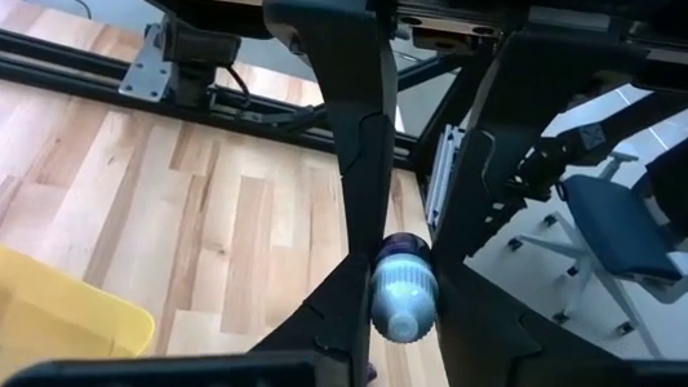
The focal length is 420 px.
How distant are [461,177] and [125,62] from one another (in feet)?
2.03

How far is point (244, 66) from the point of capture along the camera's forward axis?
2.358ft

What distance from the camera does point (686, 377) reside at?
0.04m

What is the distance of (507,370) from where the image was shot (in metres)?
0.06

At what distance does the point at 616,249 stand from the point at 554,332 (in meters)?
1.79

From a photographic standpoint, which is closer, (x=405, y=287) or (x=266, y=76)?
(x=405, y=287)

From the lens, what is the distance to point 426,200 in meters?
0.65

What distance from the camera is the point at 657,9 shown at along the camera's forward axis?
0.09m

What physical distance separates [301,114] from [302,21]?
0.51 m

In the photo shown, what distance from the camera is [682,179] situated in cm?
163.1

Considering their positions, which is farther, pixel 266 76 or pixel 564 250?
pixel 564 250

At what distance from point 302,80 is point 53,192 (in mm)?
427

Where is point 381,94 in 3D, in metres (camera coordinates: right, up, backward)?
(0.009, 0.024, -0.104)

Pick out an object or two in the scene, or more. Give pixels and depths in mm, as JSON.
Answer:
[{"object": "office chair", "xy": [624, 243], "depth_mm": 1561}]

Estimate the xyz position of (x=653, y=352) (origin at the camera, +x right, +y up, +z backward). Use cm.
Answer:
(142.2, -73.2, -180.7)

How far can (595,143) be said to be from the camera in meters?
0.65

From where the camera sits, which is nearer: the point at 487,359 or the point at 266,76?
the point at 487,359

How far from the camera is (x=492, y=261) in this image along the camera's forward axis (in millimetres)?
1871
